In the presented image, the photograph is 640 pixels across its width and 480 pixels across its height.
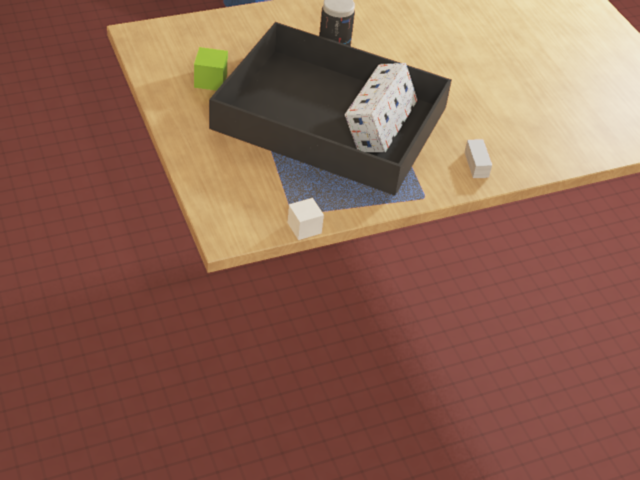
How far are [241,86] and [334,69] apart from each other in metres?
0.215

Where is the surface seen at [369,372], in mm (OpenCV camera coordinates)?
(131, 351, 2826)

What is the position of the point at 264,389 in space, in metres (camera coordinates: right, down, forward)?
(-0.144, 0.387, 2.761)

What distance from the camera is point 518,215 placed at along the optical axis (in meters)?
3.286

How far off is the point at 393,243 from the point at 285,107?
1053mm

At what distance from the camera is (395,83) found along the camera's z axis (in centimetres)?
211.1

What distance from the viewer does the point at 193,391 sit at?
8.986 ft

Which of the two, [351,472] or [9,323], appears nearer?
[351,472]

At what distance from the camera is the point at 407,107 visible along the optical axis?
85.02 inches

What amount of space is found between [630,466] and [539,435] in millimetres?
235

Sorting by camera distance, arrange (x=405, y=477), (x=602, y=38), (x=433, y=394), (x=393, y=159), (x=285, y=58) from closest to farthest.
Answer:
1. (x=393, y=159)
2. (x=285, y=58)
3. (x=602, y=38)
4. (x=405, y=477)
5. (x=433, y=394)

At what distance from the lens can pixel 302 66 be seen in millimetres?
2287

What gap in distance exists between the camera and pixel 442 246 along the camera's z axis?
3168 millimetres

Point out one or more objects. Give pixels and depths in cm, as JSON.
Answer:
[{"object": "block", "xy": [210, 68], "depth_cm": 217.3}, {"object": "box", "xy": [381, 108], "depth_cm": 206.1}]

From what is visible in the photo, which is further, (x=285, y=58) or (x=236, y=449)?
(x=236, y=449)

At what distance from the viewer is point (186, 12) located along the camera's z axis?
388.1 cm

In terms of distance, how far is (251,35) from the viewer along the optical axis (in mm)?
2355

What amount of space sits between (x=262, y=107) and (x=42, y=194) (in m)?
1.235
